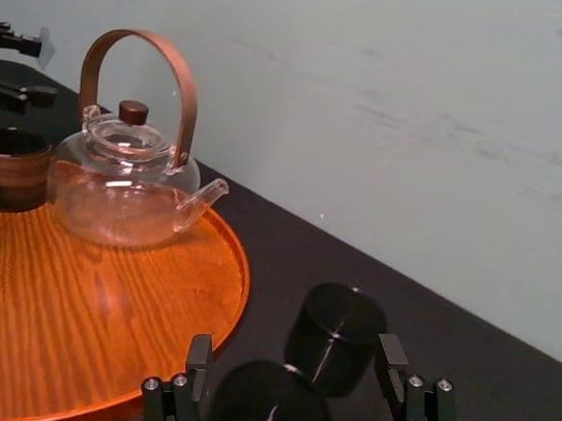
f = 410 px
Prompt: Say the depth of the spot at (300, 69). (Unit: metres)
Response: 0.515 m from the camera.

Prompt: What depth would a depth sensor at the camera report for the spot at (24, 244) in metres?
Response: Somewhere near 0.352 m.

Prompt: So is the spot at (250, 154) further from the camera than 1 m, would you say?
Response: no

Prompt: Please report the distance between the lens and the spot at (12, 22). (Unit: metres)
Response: The depth is 0.821 m.

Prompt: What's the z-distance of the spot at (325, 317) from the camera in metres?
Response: 0.350 m, roughly.

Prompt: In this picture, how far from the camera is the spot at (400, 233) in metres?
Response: It's 0.502 m away.

